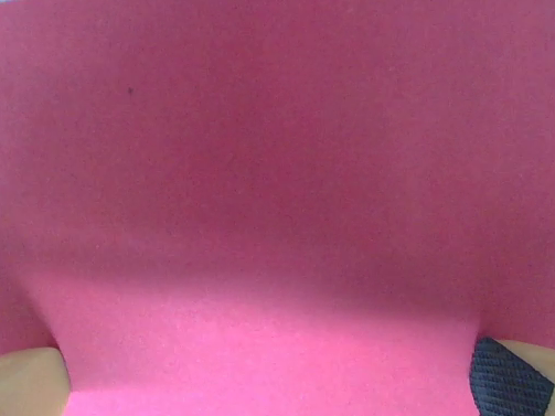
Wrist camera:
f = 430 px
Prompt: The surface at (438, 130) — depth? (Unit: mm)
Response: 75 mm

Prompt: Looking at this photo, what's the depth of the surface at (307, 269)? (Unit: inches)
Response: 3.3 in

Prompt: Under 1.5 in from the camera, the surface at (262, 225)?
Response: no

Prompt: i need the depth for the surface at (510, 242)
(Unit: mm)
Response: 85 mm

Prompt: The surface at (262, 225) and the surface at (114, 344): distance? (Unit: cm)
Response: 4.2 cm

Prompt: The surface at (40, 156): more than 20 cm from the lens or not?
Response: no

